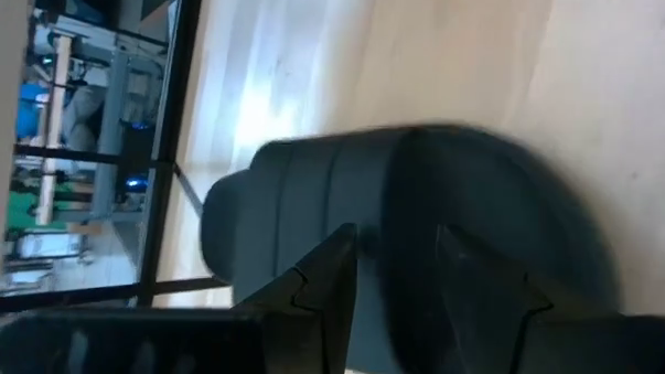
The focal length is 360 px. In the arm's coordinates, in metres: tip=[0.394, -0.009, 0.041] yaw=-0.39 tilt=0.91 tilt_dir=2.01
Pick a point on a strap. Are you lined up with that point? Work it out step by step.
Strap: pixel (397, 213)
Going straight down, the gripper lands at: (389, 241)
Gap right in the image ≈ 0.003 m
Gap up in the image ≈ 0.009 m
Image right, in the arm's axes = (cos(yaw), sin(yaw)) = (cos(-0.39), sin(-0.39)) = (0.925, -0.380)
Image up, in the arm's axes = (-sin(yaw), cos(yaw)) = (0.380, 0.925)
Move = gap right × image right + gap up × image up = 0.003 × (0.925, -0.380) + 0.009 × (0.380, 0.925) = (0.006, 0.007) m
Target = tip + move = (0.394, -0.009) + (0.006, 0.007) = (0.400, -0.002) m
Length of the move = √(0.006² + 0.007²) = 0.009 m
Lined up (within 0.02 m)? 0.009 < 0.02, so yes
